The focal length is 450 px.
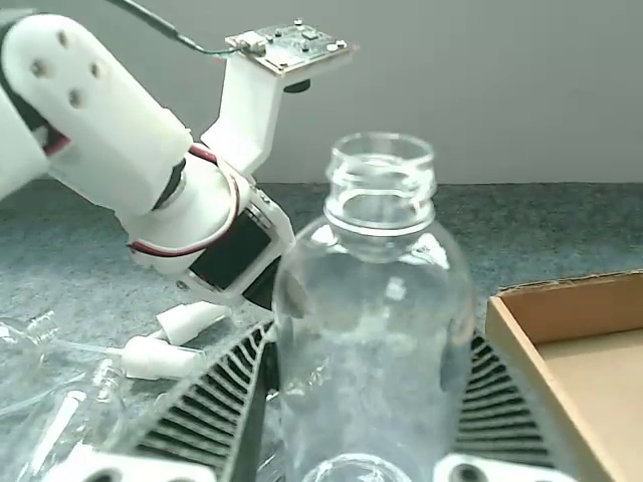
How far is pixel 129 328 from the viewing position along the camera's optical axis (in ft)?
0.974

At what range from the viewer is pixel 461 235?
0.361 meters

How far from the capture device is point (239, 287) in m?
0.191

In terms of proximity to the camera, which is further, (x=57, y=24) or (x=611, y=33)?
(x=611, y=33)

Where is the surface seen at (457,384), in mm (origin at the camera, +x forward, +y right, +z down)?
(100, 27, 31)

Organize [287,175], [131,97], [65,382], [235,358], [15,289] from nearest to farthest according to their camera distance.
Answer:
[235,358] → [131,97] → [65,382] → [15,289] → [287,175]

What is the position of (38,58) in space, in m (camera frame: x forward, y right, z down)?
(0.120, -0.078, -0.049)

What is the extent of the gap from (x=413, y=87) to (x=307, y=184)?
0.445 feet

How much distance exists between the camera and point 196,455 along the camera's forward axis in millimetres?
81

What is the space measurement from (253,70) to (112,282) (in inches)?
8.93

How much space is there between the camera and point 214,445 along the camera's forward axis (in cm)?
8.3

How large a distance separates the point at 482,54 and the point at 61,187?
0.441 meters

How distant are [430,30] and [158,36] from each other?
9.38 inches

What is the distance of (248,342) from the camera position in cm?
11.3

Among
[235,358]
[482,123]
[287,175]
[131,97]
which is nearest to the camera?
[235,358]

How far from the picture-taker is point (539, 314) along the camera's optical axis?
24.7 cm

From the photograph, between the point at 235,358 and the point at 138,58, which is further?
the point at 138,58

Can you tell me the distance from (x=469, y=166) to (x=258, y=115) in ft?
0.938

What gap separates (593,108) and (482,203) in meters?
0.118

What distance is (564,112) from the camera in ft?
1.271

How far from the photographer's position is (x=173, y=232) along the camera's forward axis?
17.7 cm

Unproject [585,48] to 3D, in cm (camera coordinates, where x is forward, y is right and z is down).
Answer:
(35.8, 19.9, -15.3)

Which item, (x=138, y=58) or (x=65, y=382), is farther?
(x=138, y=58)
